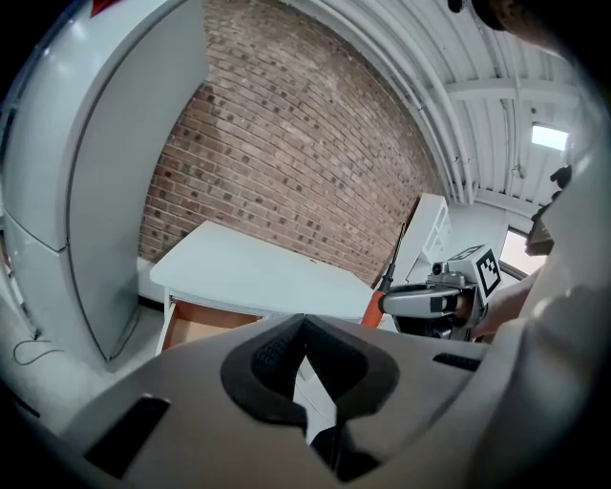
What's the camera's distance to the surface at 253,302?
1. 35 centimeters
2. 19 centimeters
1. 35 centimeters
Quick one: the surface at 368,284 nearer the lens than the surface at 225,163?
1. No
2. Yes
1. No
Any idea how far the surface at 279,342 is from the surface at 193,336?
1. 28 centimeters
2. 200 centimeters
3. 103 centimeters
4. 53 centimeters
4. 53 centimeters
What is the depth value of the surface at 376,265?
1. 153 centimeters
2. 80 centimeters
1. 153 centimeters
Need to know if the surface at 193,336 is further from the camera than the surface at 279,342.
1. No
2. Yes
2. Yes
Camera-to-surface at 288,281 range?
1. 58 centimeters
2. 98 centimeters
1. 58 centimeters
